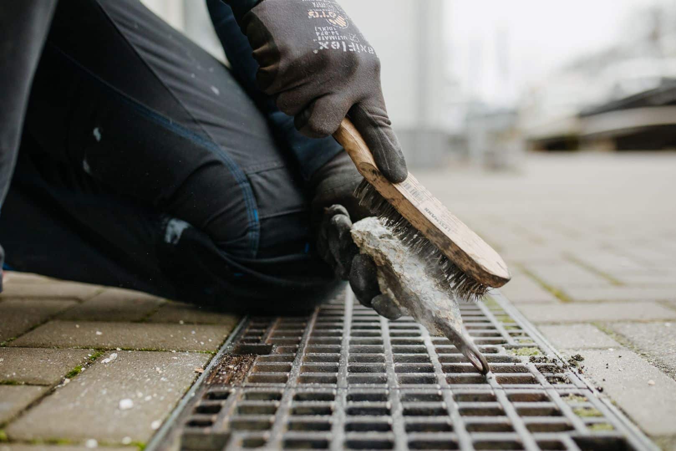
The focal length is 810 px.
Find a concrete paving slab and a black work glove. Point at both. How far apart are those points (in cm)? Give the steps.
Concrete paving slab: at (123, 335), depth ≈ 78.5 cm
Black work glove: at (339, 235), depth ≈ 76.6 cm
Offset in the image plane ≈ 23.3 cm
Depth offset = 78.5 − 76.6 = 1.9 cm
Distance = √(offset in the image plane² + depth offset²) = √(23.3² + 1.9²) = 23.4 cm
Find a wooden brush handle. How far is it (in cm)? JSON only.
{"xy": [428, 215], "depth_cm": 71.2}
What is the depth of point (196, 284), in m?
0.833
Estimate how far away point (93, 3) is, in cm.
78.0
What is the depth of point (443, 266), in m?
0.728
